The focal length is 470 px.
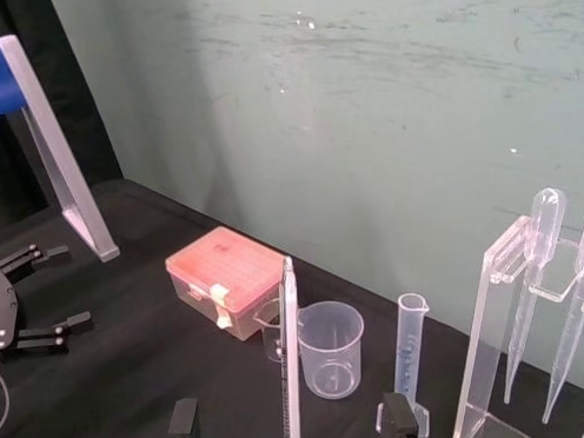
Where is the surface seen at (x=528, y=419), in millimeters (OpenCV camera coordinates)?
(183, 156, 359)

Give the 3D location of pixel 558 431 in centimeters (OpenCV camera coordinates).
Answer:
(20.0, 16.0, 34.8)

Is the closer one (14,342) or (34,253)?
(14,342)

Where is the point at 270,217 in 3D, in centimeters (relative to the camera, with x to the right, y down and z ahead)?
(-5.1, -0.3, 106.4)

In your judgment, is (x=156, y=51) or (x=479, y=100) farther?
(x=156, y=51)

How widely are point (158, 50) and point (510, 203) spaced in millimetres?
812

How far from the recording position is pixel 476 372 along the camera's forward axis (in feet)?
0.950

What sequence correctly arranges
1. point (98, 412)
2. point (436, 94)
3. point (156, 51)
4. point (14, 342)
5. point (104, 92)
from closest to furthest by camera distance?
point (14, 342) < point (98, 412) < point (436, 94) < point (156, 51) < point (104, 92)

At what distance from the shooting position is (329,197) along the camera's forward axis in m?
0.890

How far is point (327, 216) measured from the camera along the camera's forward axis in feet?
3.022

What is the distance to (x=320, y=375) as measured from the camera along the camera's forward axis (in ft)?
1.227

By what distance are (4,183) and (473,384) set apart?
103.0 centimetres

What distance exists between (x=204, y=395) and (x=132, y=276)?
224 mm

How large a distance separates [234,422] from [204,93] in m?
0.784

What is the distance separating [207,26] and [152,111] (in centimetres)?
38.6

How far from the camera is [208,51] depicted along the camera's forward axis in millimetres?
930

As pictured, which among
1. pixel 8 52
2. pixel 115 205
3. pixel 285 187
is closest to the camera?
pixel 8 52

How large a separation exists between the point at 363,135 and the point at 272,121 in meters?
0.212

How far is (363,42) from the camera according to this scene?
2.239 ft

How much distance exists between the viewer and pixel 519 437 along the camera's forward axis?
341mm

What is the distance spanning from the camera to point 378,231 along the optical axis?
84.2cm

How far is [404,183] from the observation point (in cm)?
74.8

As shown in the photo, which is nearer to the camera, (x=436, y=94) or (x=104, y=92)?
(x=436, y=94)
